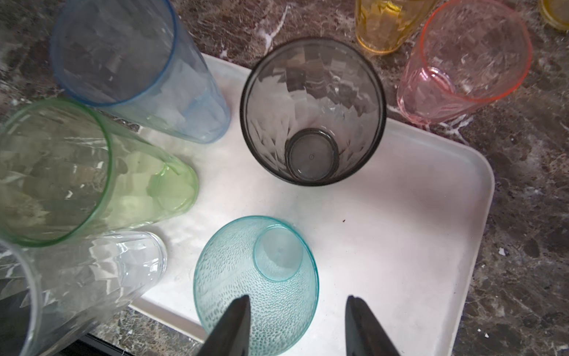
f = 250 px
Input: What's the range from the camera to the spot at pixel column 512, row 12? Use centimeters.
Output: 18.3 centimeters
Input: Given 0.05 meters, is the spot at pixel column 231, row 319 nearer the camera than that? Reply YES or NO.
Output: NO
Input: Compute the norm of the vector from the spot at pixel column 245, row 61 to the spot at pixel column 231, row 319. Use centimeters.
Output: 28.2 centimeters
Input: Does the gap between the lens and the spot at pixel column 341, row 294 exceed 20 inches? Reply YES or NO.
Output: NO
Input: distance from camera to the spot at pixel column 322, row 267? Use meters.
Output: 0.264 meters
